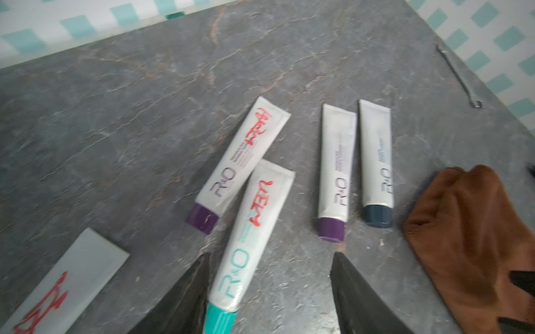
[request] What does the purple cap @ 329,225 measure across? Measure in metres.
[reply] Approx. 0.025 metres
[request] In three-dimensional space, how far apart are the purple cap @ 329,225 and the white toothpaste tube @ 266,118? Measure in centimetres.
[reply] Approx. 13.4 centimetres
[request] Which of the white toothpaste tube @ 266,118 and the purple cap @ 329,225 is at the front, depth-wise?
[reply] The purple cap
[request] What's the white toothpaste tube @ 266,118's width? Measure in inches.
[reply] Approx. 1.3 inches
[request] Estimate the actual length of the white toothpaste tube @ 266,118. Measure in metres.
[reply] Approx. 0.161 metres
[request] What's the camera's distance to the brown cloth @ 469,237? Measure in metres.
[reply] Approx. 0.215 metres
